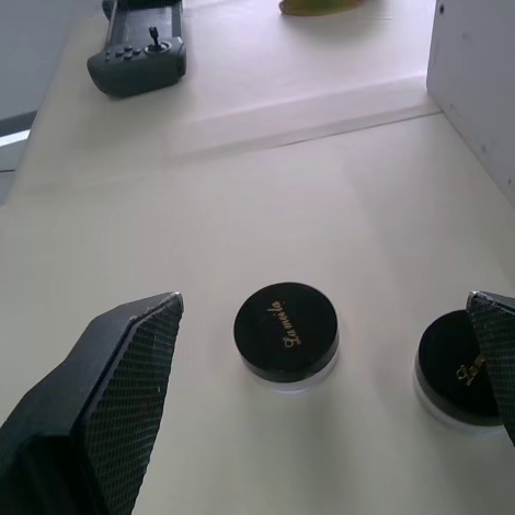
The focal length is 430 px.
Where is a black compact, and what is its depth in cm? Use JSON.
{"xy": [285, 325], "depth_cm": 20.4}
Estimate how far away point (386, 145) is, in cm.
32.4
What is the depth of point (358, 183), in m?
0.30
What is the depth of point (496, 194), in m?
0.27
